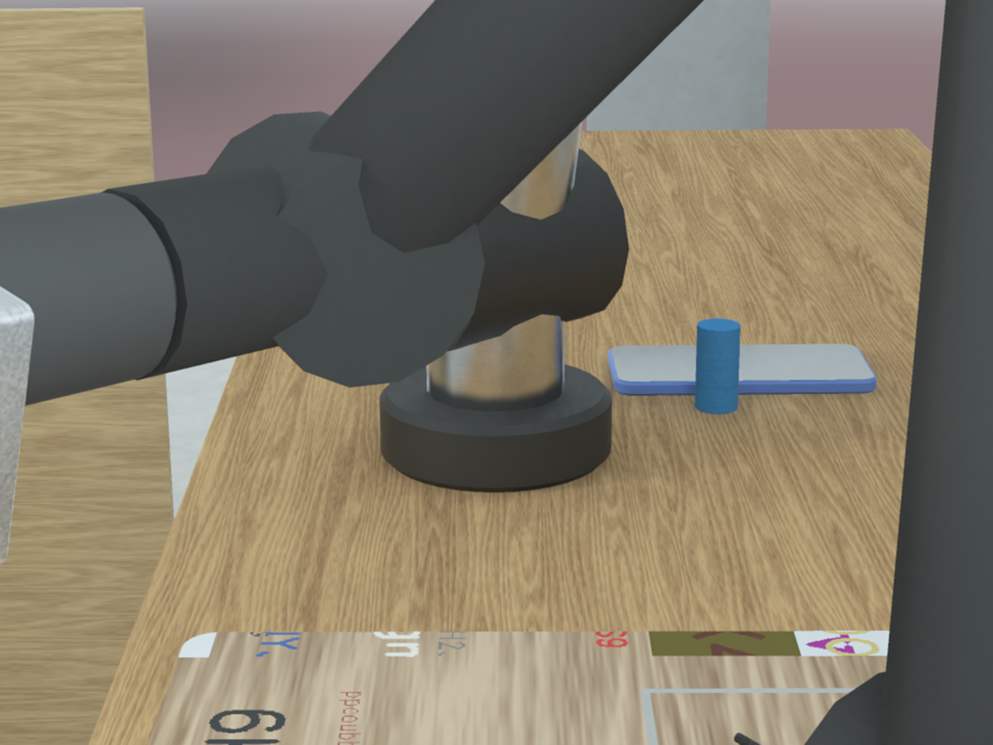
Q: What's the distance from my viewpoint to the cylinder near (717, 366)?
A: about 109.7 centimetres
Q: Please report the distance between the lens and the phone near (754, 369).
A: about 115.5 centimetres
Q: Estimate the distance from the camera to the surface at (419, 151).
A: about 47.8 centimetres
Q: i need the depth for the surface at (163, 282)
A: about 45.3 centimetres
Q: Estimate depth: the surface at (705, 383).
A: about 110.3 centimetres
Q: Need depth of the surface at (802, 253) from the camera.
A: about 143.5 centimetres
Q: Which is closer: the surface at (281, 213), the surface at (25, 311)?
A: the surface at (25, 311)
